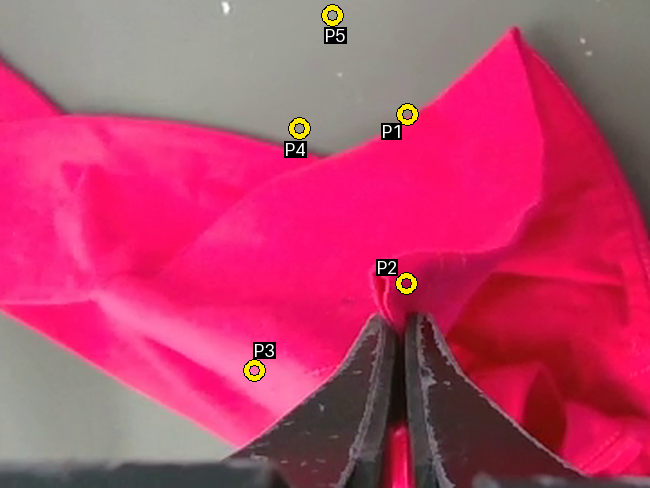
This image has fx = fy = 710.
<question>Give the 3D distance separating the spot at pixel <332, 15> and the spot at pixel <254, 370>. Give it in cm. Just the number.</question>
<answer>15.7</answer>
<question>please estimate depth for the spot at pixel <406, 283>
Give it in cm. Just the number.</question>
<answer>14.5</answer>
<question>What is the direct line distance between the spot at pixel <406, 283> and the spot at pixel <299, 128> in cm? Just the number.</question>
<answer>19.4</answer>
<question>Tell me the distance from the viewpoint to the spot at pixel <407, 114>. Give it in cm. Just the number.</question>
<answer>29.1</answer>
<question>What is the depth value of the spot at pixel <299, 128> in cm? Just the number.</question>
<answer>32.7</answer>
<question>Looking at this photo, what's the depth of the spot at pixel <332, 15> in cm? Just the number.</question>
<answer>31.0</answer>
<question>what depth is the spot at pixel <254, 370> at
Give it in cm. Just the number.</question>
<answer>30.2</answer>
